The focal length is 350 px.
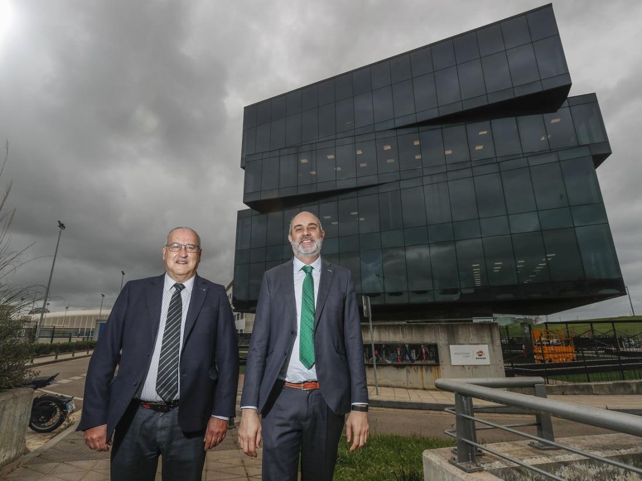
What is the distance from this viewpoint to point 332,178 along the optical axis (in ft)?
80.5

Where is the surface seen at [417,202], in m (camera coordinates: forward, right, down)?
(21.95, 6.14, -2.40)

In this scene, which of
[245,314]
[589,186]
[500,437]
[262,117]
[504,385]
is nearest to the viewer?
[504,385]

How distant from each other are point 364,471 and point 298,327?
9.91 ft

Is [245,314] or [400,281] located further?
[245,314]

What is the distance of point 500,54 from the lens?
22054 mm

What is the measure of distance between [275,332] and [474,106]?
2361 cm

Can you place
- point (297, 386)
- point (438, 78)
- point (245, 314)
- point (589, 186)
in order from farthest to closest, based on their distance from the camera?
point (245, 314) → point (438, 78) → point (589, 186) → point (297, 386)

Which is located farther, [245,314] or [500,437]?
[245,314]

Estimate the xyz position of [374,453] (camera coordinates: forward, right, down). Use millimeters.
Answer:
(4990, 770, 3065)

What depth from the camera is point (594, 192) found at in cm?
1848

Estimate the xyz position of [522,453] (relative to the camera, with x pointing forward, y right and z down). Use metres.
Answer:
(3.05, 1.78, 1.89)

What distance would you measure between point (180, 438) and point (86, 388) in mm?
681

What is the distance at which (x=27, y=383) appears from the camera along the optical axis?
555cm

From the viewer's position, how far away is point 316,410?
7.27 ft

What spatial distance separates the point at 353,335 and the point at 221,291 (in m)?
1.14

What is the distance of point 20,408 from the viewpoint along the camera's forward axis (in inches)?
178

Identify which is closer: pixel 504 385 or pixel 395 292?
pixel 504 385

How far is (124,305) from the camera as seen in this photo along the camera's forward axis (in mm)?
2529

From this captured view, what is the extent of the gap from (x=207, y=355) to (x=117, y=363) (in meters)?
0.58

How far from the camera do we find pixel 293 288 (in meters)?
2.60

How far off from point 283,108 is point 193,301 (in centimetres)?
2811

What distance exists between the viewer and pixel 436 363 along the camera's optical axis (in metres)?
14.2
